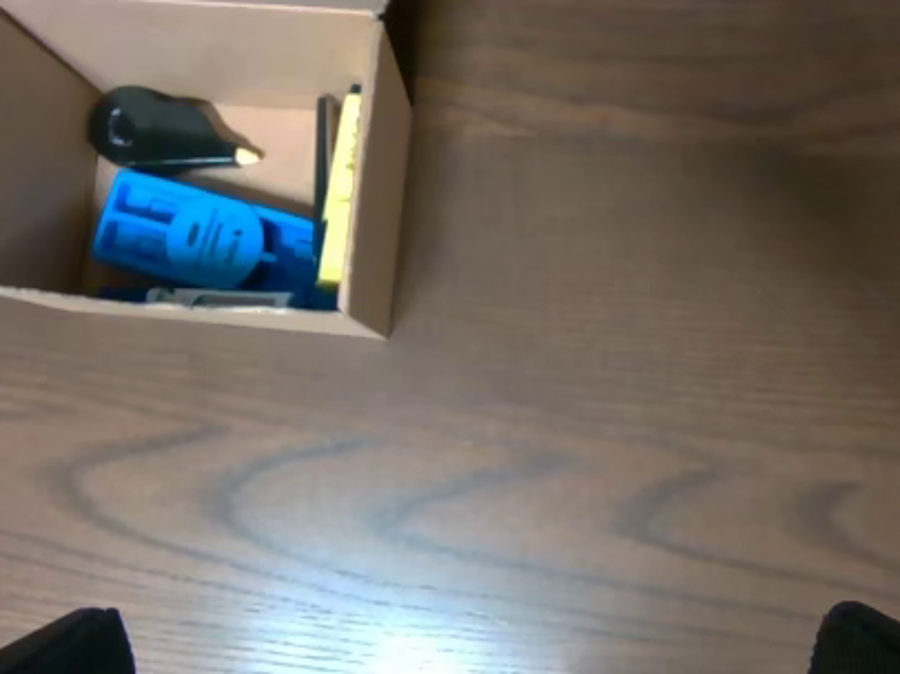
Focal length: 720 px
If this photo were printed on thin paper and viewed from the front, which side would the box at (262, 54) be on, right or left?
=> left
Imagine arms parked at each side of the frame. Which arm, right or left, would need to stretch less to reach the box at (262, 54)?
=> left
